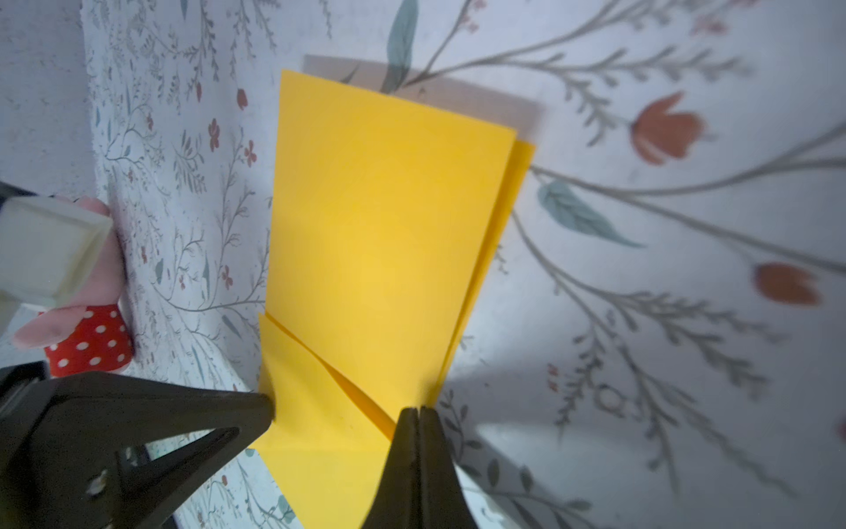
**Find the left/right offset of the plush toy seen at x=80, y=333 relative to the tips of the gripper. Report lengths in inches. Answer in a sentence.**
The sideways correction needed to align the end effector with the plush toy seen at x=80, y=333 is 14.0 in left.

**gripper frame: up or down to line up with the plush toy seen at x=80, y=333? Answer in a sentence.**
For pointing at the plush toy seen at x=80, y=333, the required vertical shift in the gripper frame is down.

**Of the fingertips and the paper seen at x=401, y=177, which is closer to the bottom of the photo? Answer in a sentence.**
The fingertips are closer to the bottom edge than the paper seen at x=401, y=177.

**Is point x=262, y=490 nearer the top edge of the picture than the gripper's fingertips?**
No.

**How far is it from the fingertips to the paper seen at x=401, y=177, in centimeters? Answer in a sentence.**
The distance separating the paper seen at x=401, y=177 from the fingertips is 7.4 cm.

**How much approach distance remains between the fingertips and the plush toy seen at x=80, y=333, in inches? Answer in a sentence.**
The approach-axis offset between the TCP and the plush toy seen at x=80, y=333 is 7.3 in.

